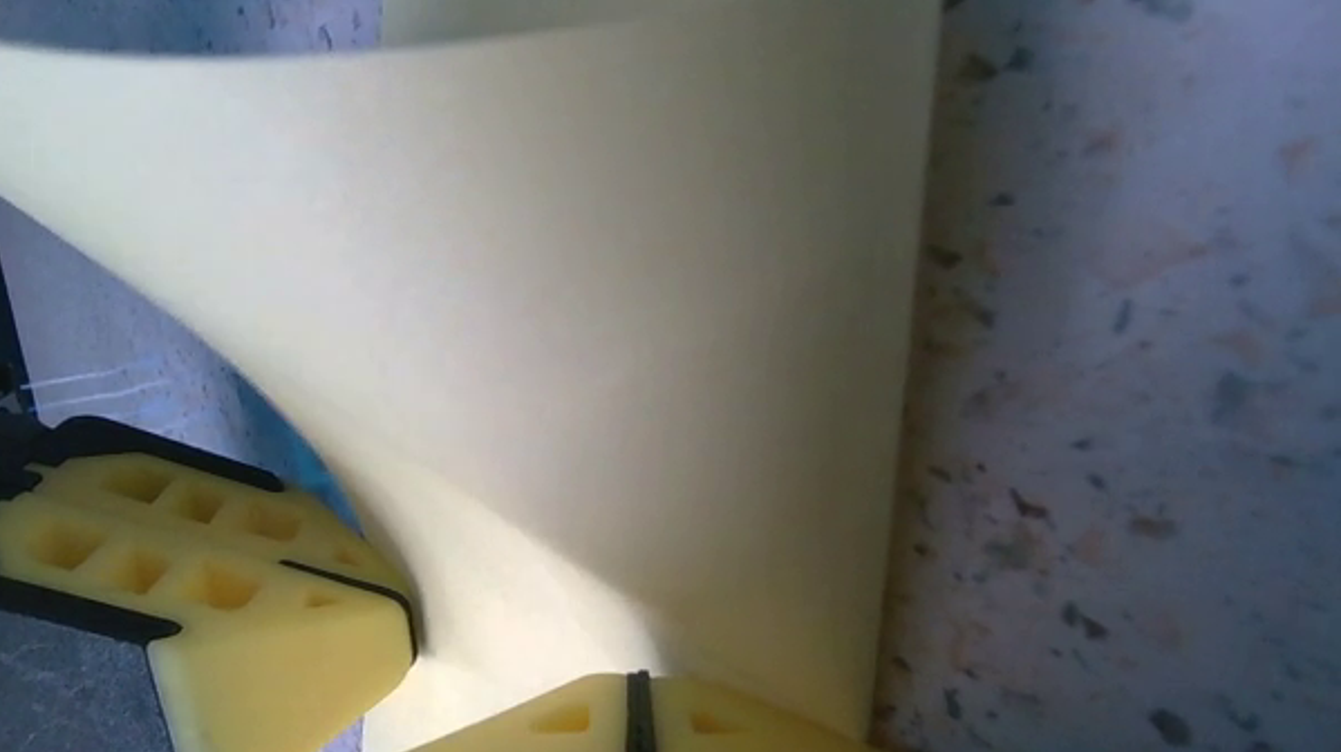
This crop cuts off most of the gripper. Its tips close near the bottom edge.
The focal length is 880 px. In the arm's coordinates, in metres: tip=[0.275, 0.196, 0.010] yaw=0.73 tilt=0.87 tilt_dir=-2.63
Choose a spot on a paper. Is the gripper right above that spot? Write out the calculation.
Paper: at (563, 256)
Where the gripper would land: (677, 698)
Offset right in the picture ≈ -0.005 m
Offset up in the picture ≈ 0.049 m
Picture right, in the arm's axes = (cos(yaw), sin(yaw)) = (cos(0.73), sin(0.73)) = (0.745, 0.667)
Picture up, in the arm's axes = (-sin(yaw), cos(yaw)) = (-0.667, 0.745)
Move = offset right * picture right + offset up * picture up = -0.005 * (0.745, 0.667) + 0.049 * (-0.667, 0.745) = (-0.036, 0.033) m
Target = tip + move = (0.275, 0.196) + (-0.036, 0.033) = (0.239, 0.229) m
Distance to move = sqrt((-0.036)^2 + 0.033^2) = 0.049 m
Lined up (within 0.02 m)? 0.049 >= 0.02, so no
